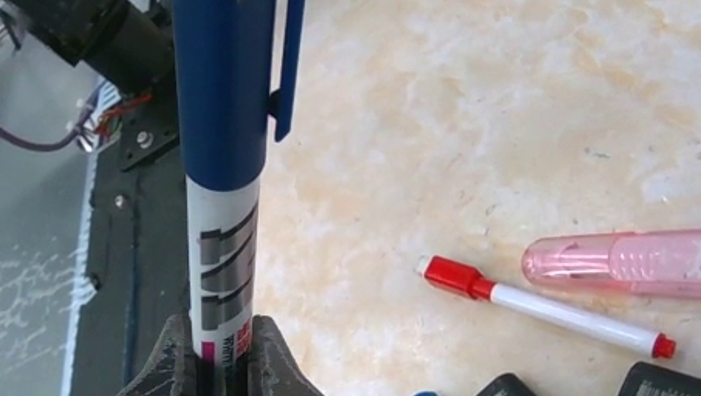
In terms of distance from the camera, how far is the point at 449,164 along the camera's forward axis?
0.362m

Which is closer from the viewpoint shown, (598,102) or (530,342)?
(530,342)

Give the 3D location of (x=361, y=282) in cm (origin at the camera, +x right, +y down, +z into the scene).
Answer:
(0.5, 4.4, 35.4)

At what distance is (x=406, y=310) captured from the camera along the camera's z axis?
331mm

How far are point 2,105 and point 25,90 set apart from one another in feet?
0.152

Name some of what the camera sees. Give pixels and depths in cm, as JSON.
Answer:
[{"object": "pink highlighter", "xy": [644, 263], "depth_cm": 27.1}, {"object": "white pen", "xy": [223, 269], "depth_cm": 9.8}, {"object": "red-capped pen", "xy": [542, 305], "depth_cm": 28.7}]

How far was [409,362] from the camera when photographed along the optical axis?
316mm

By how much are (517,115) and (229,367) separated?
0.269 metres

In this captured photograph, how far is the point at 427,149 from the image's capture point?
0.376m

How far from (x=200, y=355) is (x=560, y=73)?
28.8 cm

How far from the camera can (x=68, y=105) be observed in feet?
2.132

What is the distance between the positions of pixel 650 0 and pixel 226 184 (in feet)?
1.042

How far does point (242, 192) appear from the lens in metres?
0.090

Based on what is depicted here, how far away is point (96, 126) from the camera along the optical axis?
0.585 meters

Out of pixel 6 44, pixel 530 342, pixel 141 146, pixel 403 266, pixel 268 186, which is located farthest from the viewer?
pixel 6 44

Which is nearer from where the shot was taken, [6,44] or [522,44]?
[522,44]

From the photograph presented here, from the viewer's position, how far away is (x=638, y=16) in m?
0.347

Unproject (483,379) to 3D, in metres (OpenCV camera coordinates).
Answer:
(0.056, 0.078, 0.293)
